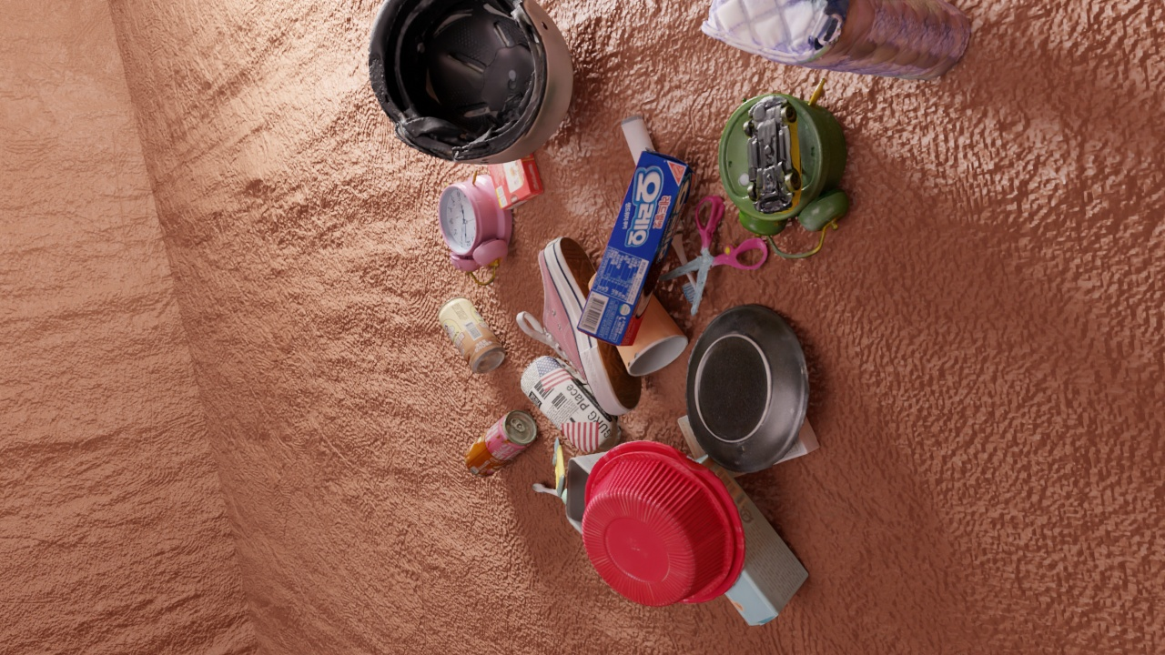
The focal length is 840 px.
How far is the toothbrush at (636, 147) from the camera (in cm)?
93.6
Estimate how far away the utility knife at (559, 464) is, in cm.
109.7
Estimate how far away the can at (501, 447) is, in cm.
126.6
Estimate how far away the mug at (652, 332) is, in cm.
97.9
